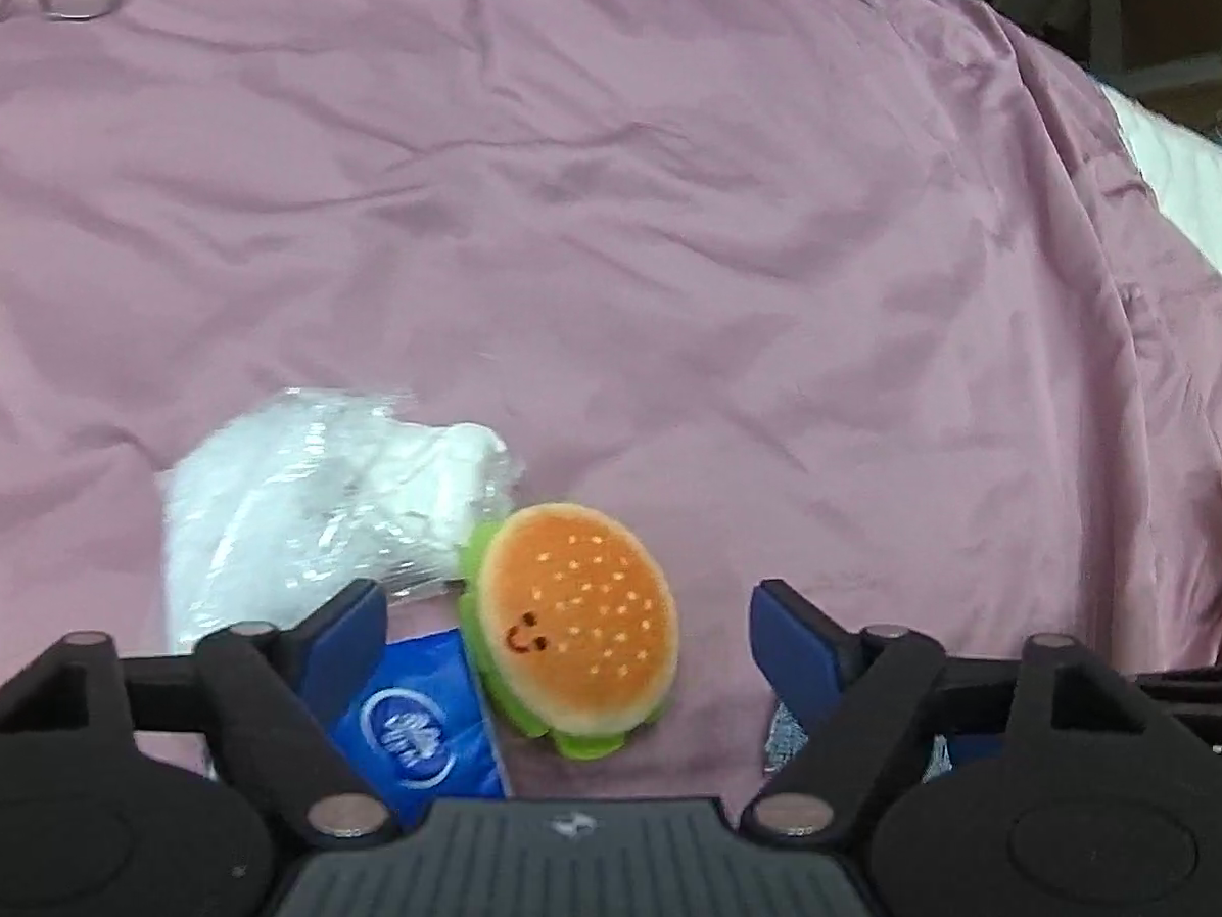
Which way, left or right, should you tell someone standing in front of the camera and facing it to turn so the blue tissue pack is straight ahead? Right
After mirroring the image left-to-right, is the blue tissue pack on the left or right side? Right
